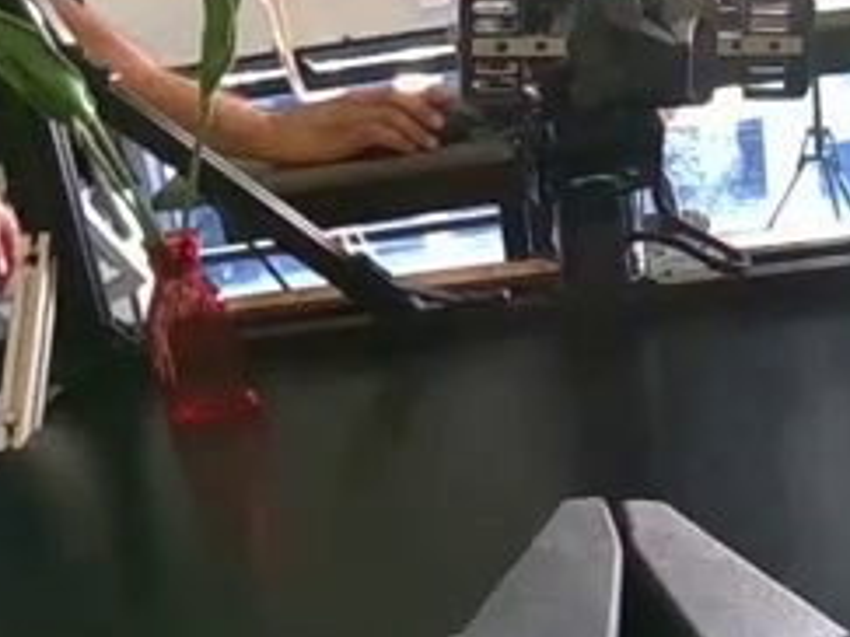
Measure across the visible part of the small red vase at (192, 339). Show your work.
True span ≈ 11.2 cm
Edges: (165, 242), (217, 424)
Span in pixels = √((217 - 165)² + (424 - 242)²) = 189 px
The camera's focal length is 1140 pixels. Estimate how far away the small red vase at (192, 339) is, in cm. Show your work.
Distance = focal length · true span / span in pixels = 1140 · 11.2 / 189 = 67.6 cm
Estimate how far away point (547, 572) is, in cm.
8.7
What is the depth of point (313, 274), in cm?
83.5
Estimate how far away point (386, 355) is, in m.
0.767
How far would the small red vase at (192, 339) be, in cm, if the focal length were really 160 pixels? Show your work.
Distance = focal length · true span / span in pixels = 160 · 11.2 / 189 = 9.5 cm
